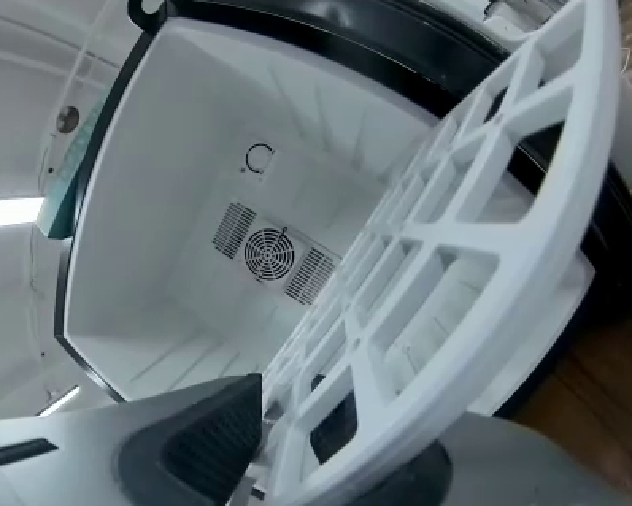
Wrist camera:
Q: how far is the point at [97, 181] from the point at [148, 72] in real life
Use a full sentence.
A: Measured in 3D, the distance from the point at [148, 72] to the point at [97, 181] is 0.110 m.
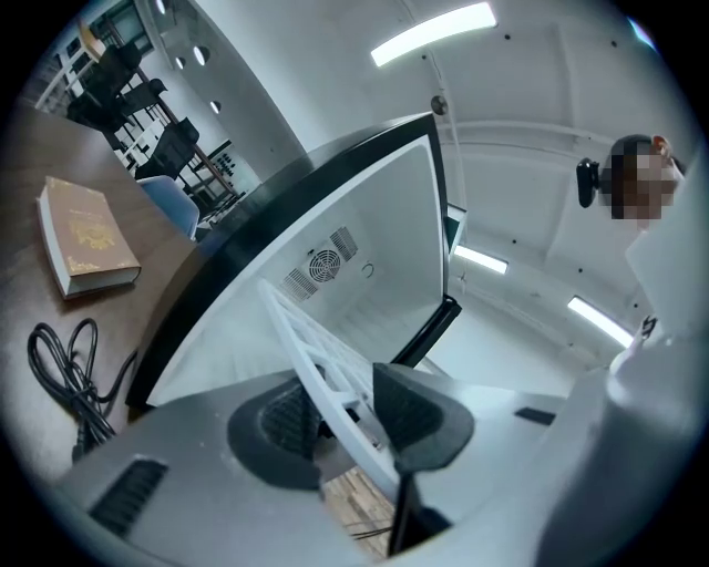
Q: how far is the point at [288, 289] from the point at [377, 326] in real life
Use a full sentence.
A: Measured in 3D, the distance from the point at [377, 326] to the point at [288, 289] is 0.244 m.
